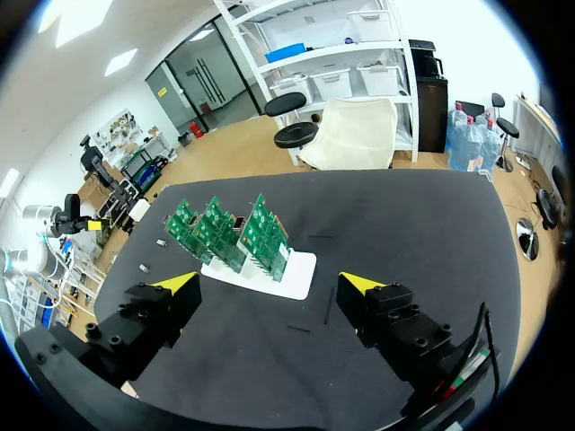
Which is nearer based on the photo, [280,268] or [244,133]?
[280,268]

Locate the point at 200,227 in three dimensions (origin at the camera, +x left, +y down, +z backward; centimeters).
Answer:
(9.6, 2.3, -23.0)

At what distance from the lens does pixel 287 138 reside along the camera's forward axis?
1.162 m

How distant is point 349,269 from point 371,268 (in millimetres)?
33

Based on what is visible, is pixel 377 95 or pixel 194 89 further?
pixel 194 89

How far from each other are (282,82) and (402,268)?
141.7 cm

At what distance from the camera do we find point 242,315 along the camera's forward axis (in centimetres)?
27.1

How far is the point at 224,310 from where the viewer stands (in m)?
0.289

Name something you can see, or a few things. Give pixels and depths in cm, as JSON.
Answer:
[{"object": "white holder", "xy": [296, 276], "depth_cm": 28.3}]

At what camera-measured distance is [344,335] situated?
0.196 meters

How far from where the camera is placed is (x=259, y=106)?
318.4cm

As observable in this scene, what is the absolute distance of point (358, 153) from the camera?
104.8 cm

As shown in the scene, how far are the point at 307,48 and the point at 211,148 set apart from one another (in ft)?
8.167

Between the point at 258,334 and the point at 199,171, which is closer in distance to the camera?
the point at 258,334

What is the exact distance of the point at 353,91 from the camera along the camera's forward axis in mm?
1142

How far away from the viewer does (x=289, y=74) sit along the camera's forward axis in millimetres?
1489

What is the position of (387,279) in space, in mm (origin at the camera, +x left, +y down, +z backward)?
(-159, 100, -222)

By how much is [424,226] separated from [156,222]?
762mm
